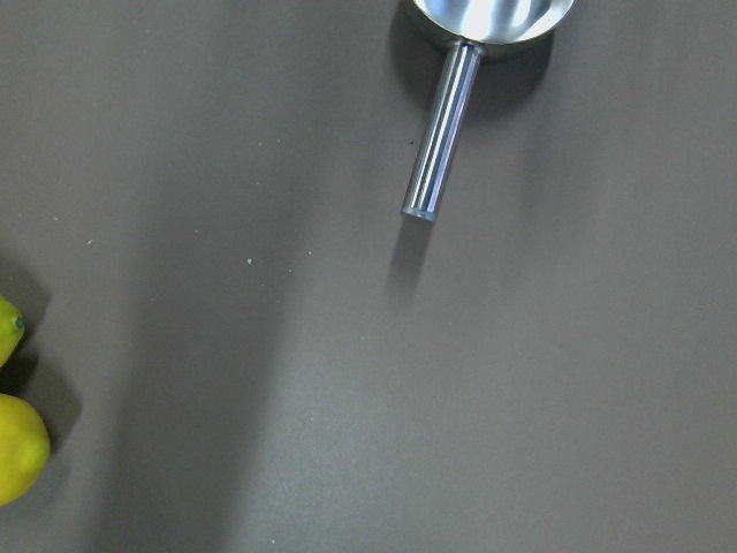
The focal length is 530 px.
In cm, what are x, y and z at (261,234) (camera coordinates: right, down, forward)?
(-6.6, -2.5, 32.5)

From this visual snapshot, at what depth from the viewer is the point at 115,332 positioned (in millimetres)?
328

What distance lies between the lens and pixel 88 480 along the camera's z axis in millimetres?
333

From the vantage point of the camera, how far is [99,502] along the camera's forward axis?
1.093 ft

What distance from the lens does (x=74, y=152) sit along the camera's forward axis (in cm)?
32.3

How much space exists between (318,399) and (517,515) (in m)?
0.14

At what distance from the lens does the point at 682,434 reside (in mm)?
329

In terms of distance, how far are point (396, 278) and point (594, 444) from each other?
0.527 feet

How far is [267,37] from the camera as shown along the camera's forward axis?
31.9cm

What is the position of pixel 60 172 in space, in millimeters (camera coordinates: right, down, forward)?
(-188, -62, 323)

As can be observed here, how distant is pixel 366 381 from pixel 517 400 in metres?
0.09

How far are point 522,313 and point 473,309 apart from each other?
0.03 m

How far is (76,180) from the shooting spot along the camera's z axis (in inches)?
12.73

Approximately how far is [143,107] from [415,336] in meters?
0.22

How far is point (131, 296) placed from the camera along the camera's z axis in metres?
0.33

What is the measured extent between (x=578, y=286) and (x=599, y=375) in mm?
57

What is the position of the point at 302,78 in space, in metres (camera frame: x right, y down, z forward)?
(-0.041, -0.118, 0.320)

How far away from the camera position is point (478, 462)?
33.1 centimetres
